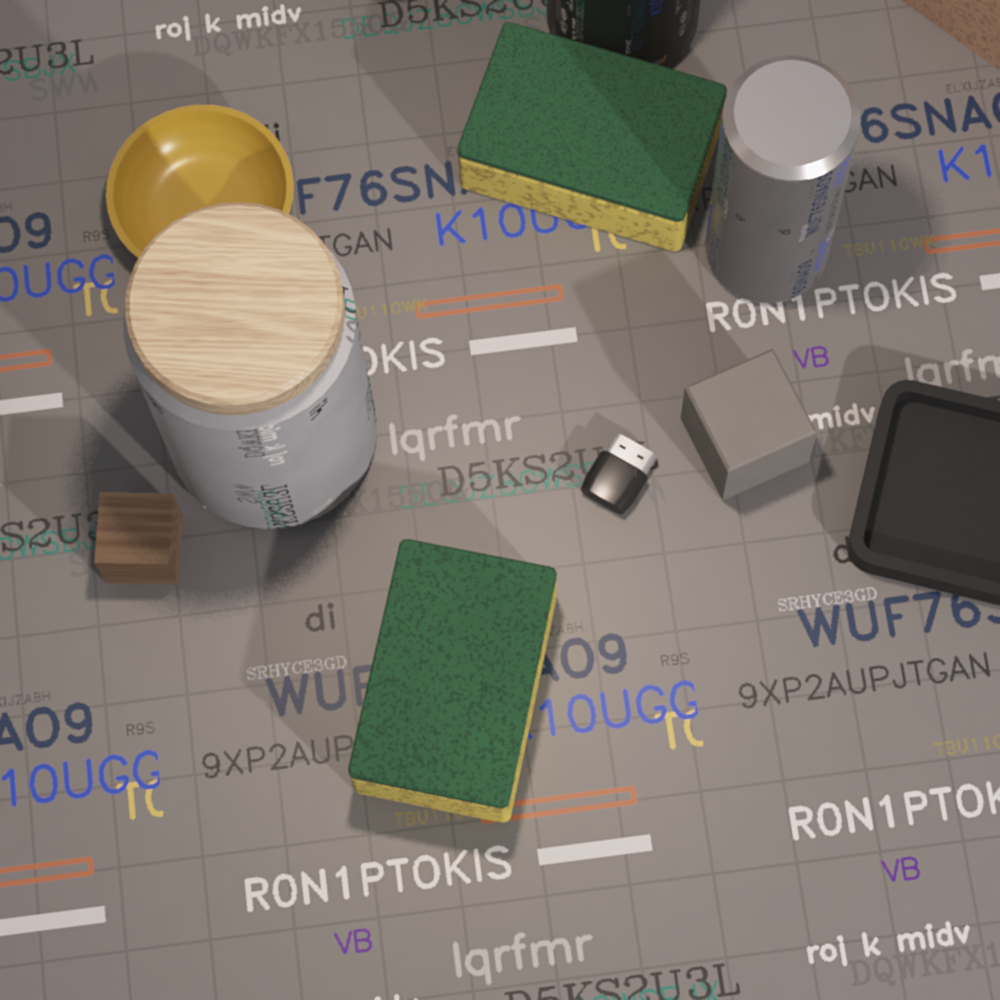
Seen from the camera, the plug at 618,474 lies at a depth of 110.7 cm.
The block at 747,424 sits 108.2 cm from the camera.
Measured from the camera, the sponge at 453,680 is 105.7 cm away.
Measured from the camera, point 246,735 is 108.8 cm away.
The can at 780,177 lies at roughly 101.7 cm from the camera.
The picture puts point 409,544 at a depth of 107.4 cm.
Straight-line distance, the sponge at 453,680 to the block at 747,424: 15.9 cm.
